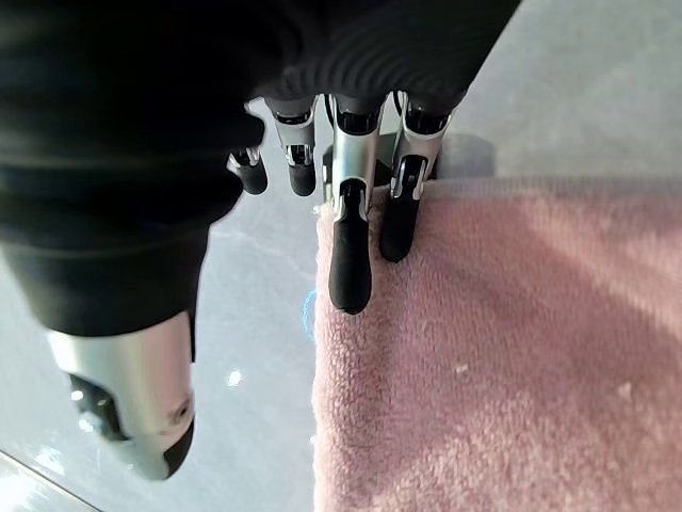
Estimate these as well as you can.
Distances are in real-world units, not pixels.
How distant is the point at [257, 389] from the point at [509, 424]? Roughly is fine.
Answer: About 8 inches apart.
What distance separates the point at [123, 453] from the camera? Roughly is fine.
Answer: It's 3 inches away.
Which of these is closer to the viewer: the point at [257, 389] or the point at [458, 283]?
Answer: That would be the point at [458, 283].
